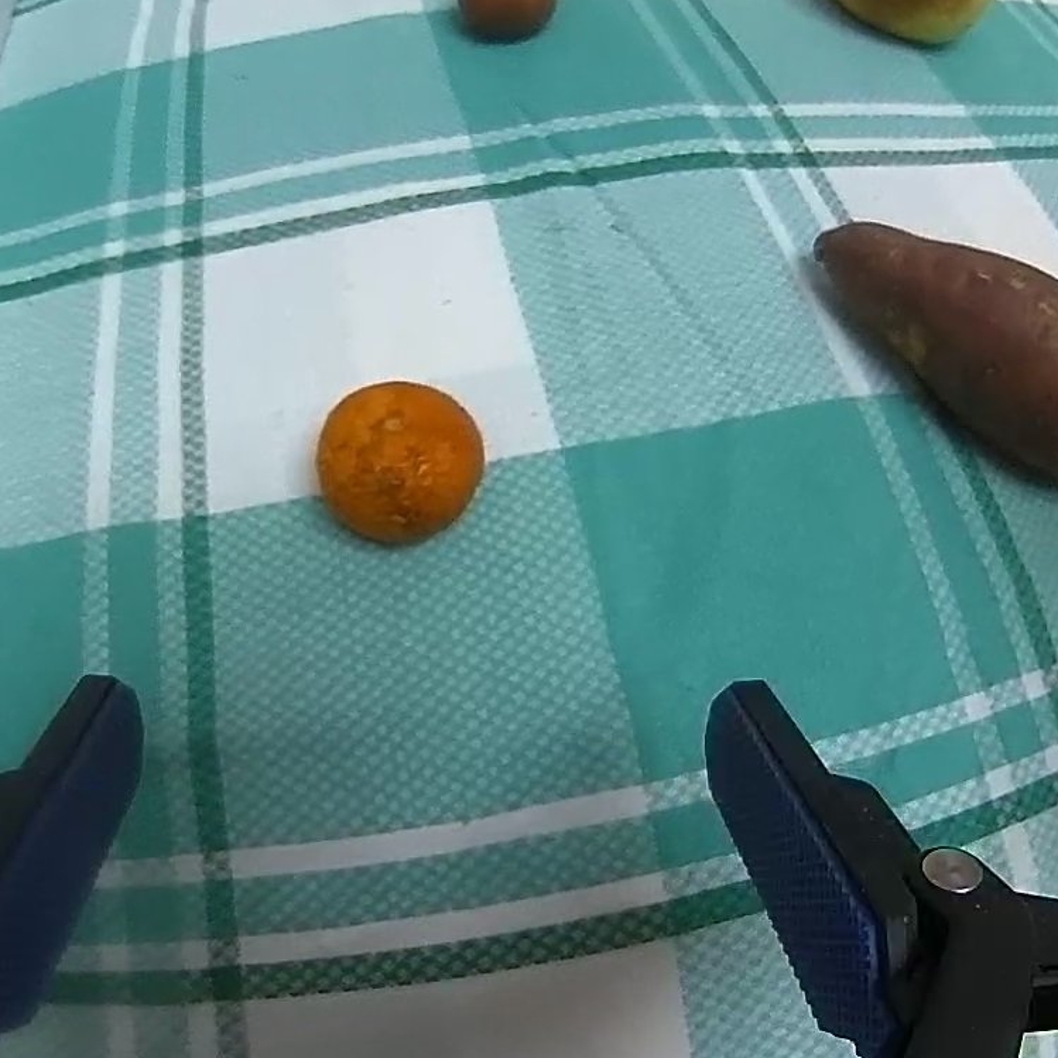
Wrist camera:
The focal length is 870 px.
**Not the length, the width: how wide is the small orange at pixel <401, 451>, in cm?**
3.2 centimetres

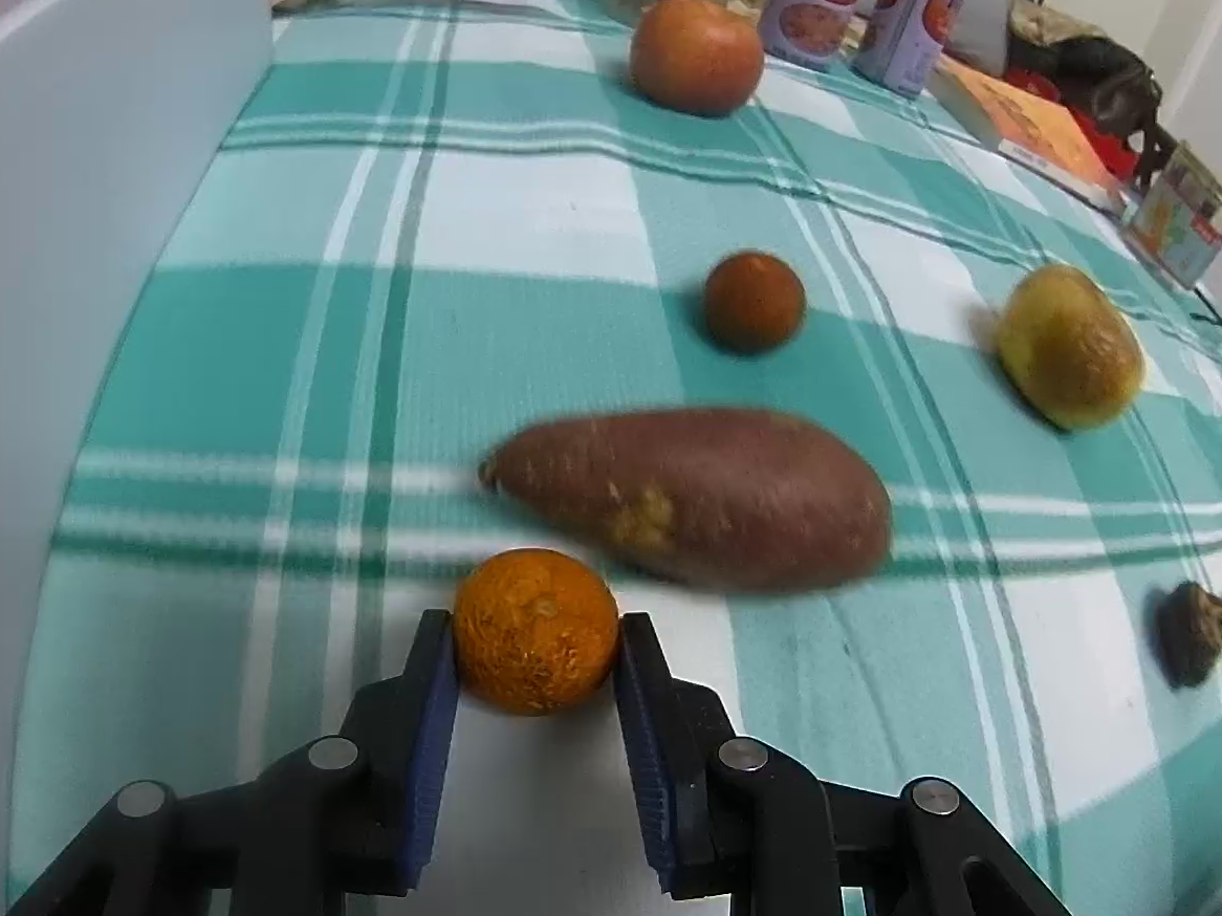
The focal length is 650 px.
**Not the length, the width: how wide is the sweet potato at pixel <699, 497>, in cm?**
3.5 centimetres

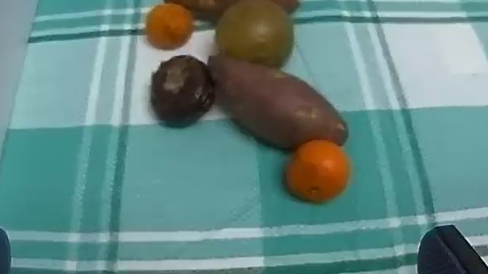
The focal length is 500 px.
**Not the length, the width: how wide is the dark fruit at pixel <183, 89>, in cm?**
3.8 centimetres

